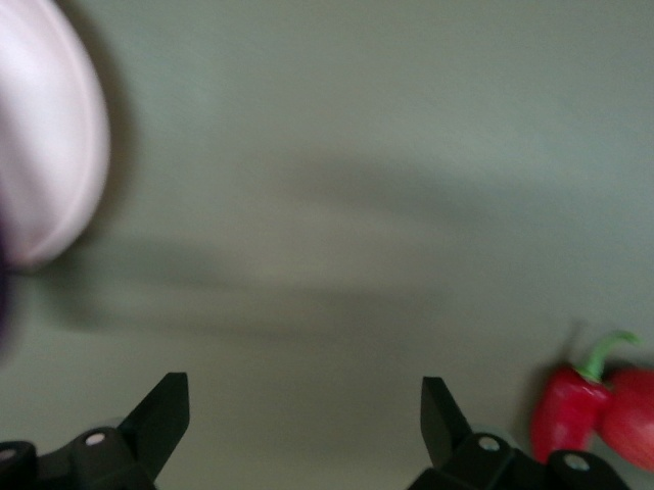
> Question for the scene: gripper goes 20 cm ahead in its facing direction — is the plate at column 53, row 109 still beyond it?
(A) No (B) Yes
A
> For the next grasp on the plate at column 53, row 109, shift left or shift right?
(A) right (B) left
B
> Am I supposed to move up or down in my camera frame to point at the plate at column 53, row 109?
(A) down (B) up
B
